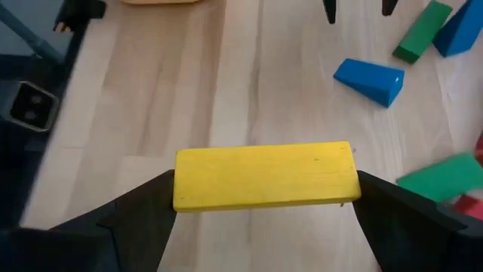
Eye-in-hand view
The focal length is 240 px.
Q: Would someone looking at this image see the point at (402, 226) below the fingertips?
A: Yes.
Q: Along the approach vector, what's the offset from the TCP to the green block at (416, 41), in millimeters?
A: Close to 175 millimeters.
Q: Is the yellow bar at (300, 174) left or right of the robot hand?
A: Right, as far as I can tell.
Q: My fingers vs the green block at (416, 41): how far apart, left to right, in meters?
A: Something like 0.171 meters right.
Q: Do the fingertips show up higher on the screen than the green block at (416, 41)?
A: No.
